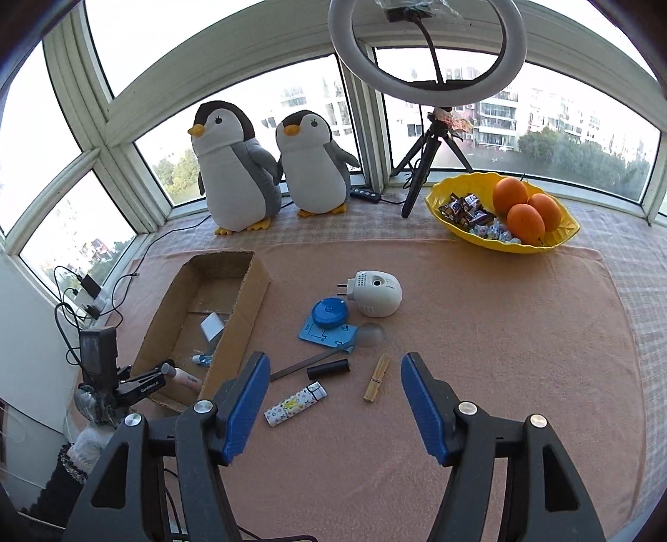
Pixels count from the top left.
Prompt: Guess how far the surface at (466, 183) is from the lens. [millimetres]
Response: 427

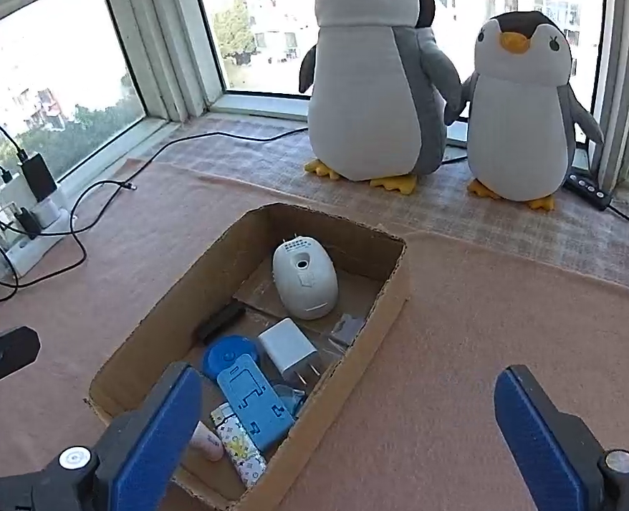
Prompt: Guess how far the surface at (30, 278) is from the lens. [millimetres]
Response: 542

